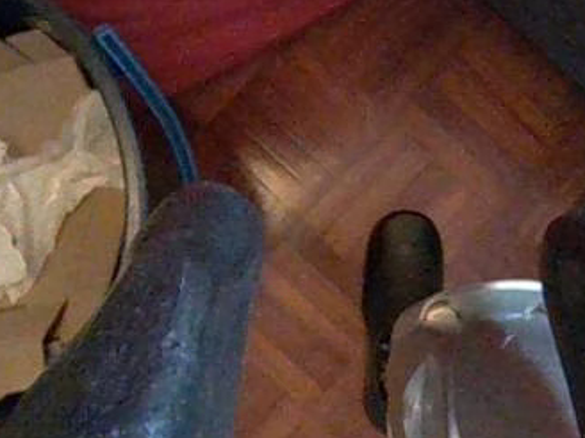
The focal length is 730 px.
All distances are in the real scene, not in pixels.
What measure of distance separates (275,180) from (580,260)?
1.865 feet

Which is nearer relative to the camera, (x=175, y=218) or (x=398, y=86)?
(x=175, y=218)

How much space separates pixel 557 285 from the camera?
9.8cm

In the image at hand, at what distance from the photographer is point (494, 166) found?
25.80 inches

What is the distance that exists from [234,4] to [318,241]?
23.7 centimetres

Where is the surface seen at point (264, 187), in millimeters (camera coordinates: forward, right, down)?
(655, -25, -28)

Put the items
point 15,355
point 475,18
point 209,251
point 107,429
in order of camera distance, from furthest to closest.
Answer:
1. point 475,18
2. point 15,355
3. point 209,251
4. point 107,429

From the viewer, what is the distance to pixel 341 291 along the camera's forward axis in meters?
0.659

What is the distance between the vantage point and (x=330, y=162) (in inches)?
25.83

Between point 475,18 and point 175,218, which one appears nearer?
point 175,218

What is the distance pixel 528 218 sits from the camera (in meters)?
0.655

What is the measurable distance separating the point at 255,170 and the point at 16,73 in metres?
0.252

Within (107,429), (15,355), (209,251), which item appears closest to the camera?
(107,429)

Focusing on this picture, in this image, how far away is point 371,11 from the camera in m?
0.651

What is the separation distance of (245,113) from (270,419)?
0.909 ft

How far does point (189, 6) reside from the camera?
19.00 inches

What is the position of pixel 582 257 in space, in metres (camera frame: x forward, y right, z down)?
(0.090, 0.037, 0.005)

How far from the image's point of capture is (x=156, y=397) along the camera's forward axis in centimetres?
6.2

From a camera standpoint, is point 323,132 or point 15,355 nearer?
point 15,355

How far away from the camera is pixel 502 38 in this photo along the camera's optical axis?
2.126 ft

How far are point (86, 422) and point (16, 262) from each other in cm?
44.0

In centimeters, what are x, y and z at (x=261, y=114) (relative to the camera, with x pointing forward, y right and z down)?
(65.4, -2.8, -9.4)

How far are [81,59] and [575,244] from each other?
36.8 cm
